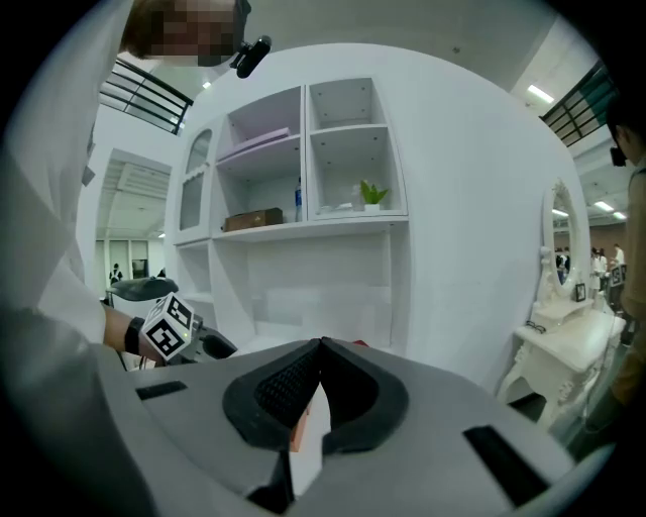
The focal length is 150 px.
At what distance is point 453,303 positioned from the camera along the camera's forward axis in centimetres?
52.0

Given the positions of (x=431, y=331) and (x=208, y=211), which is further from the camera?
(x=431, y=331)

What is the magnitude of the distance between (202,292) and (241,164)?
65.7 cm

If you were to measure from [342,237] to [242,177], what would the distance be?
22.09 inches

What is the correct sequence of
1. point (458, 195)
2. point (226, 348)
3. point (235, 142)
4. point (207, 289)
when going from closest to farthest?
point (226, 348) < point (458, 195) < point (235, 142) < point (207, 289)

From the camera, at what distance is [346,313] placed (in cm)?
65.4

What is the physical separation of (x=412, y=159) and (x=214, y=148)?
853 millimetres

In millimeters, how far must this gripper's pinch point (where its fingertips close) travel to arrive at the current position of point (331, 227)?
396

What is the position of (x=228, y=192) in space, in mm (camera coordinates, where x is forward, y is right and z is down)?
(583, -424, -301)

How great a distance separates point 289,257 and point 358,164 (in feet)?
1.750

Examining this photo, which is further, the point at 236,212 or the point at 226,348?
the point at 236,212

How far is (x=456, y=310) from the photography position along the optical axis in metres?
0.515

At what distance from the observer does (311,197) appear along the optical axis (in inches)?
16.93

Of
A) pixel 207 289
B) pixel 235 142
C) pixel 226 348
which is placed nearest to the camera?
pixel 226 348

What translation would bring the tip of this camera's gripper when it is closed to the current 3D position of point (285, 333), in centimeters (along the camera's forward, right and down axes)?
(60.0, -18.5, 31.8)

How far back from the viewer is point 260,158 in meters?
0.515

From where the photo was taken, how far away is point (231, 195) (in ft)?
1.972

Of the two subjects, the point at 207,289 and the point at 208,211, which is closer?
the point at 208,211

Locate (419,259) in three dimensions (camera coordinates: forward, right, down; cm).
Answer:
(55.6, 38.7, -0.3)

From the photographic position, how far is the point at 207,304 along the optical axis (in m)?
0.711

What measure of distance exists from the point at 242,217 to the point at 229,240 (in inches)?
5.25

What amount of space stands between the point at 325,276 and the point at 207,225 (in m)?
0.533

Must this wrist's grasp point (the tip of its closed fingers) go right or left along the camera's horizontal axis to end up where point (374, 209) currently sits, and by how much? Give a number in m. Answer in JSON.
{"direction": "right", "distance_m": 0.177}

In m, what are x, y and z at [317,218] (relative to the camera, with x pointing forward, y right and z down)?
(0.429, -0.017, -0.118)

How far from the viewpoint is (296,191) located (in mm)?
577

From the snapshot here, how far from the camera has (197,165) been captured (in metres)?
0.518

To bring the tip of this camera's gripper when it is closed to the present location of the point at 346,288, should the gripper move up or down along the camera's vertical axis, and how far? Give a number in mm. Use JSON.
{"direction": "down", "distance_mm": 73}
